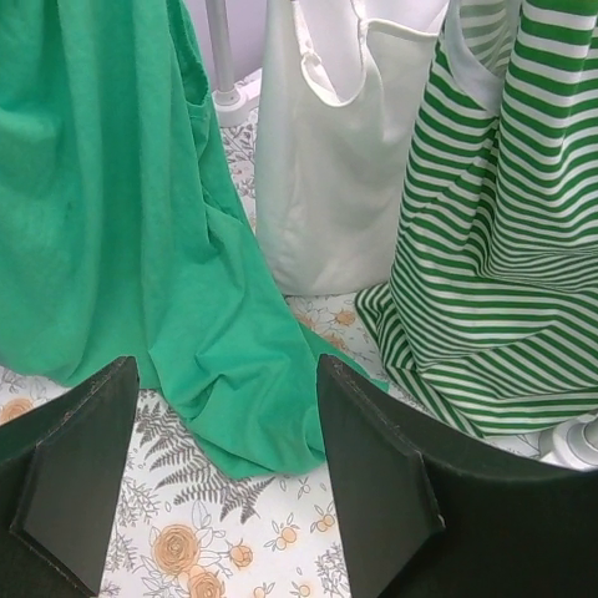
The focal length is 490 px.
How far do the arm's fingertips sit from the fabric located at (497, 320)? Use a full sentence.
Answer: From the end effector fingertips to the fabric located at (497, 320) it is 29.8 cm.
